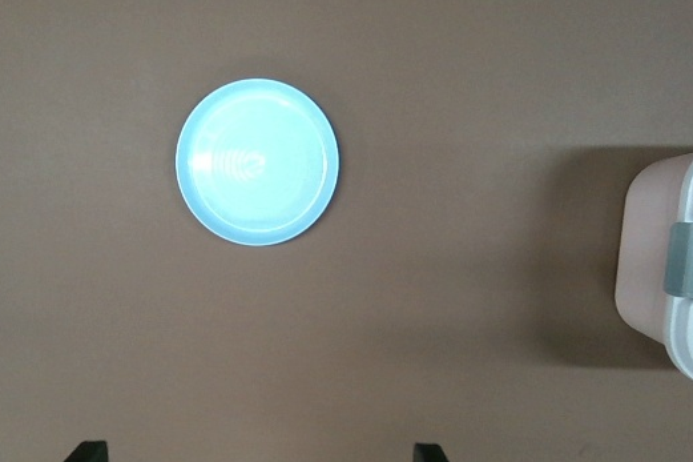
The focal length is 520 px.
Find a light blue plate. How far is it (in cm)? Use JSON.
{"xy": [257, 152], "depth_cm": 58.9}
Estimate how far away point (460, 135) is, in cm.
58.3
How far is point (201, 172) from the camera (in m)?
0.594
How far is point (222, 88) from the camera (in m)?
0.574
